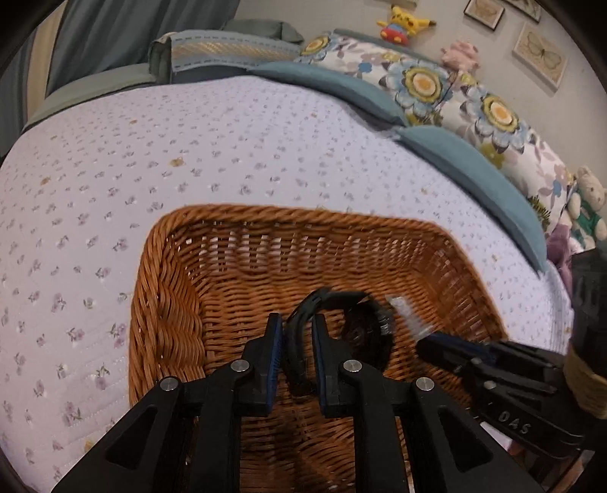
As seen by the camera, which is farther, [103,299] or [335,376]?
[103,299]

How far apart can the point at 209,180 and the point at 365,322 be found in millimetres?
240

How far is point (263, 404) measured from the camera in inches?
2.55

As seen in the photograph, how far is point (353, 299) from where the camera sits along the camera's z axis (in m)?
0.139

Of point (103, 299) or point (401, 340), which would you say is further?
point (401, 340)

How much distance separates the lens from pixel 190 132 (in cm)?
33.1

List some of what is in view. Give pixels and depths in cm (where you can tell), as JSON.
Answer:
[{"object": "clear light-blue hair clip", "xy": [408, 315]}, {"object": "black watch", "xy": [364, 330], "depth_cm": 13.2}, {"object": "white floral quilt", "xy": [190, 152], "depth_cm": 29.1}, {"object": "brown wicker basket", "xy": [167, 303], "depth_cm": 11.0}]

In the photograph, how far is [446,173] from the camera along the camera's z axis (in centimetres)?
54.7

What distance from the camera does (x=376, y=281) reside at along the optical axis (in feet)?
0.730

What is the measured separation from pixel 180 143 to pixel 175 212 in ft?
0.815

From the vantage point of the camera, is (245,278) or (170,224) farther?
(245,278)

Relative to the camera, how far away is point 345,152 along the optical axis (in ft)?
1.549

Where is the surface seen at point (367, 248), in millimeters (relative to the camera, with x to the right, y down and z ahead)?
(63, -10, 206)

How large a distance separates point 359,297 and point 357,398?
0.258 ft

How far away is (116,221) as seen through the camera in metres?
0.183

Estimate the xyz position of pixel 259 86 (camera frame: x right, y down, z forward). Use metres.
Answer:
(-0.136, -0.602, 0.644)

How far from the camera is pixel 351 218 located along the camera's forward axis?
0.189 meters

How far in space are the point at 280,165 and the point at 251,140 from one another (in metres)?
0.091
